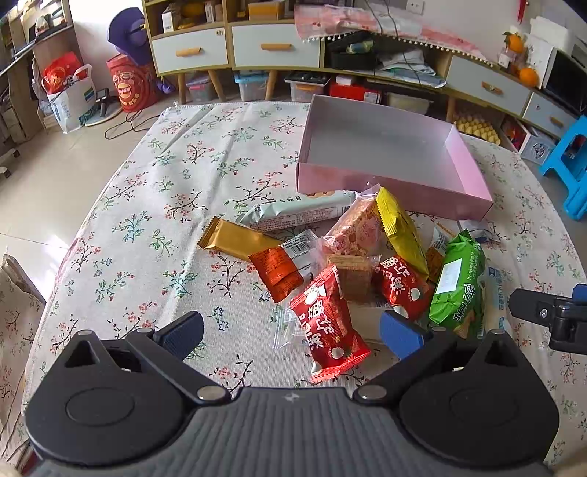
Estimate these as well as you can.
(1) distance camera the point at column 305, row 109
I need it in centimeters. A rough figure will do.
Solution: About 45 centimeters from the camera.
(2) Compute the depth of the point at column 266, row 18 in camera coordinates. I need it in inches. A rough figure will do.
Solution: Depth: 31 inches.
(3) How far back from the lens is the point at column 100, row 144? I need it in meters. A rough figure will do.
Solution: I'd say 1.05 meters.
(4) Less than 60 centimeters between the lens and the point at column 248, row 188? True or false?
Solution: True.
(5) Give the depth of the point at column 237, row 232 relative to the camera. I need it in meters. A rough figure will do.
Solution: 0.28 meters, roughly.
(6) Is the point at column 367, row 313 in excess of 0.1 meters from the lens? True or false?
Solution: True.
